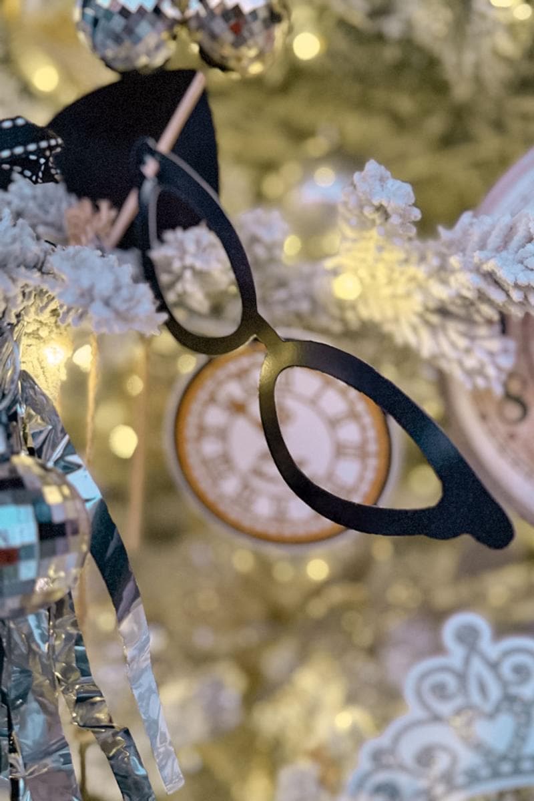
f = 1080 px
Operator: hey which is further back, the flocked pine branch near (x=432, y=279) or the gold rim of clock ornament near (x=207, y=472)
Robot: the gold rim of clock ornament
Operator: Please work out how wide the gold rim of clock ornament near (x=207, y=472) is.
Robot: about 9.8 cm
Operator: I'm wondering how far the gold rim of clock ornament near (x=207, y=472) is from the flocked pine branch near (x=432, y=279).
Robot: about 14.2 cm
